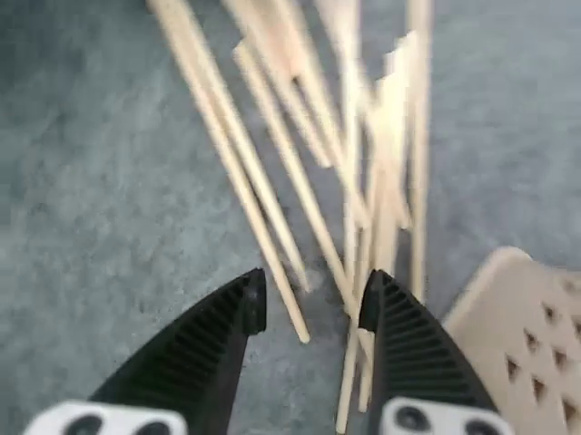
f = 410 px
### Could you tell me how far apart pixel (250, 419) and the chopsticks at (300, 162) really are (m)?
0.133 metres.

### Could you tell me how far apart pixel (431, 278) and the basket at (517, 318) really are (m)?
0.046 metres.

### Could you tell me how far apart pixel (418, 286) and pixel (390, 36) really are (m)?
0.134 metres.

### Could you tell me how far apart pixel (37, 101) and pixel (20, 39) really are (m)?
0.025 metres.

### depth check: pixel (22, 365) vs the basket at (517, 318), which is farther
The basket at (517, 318).

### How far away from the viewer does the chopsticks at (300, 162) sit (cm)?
20.1 centimetres.

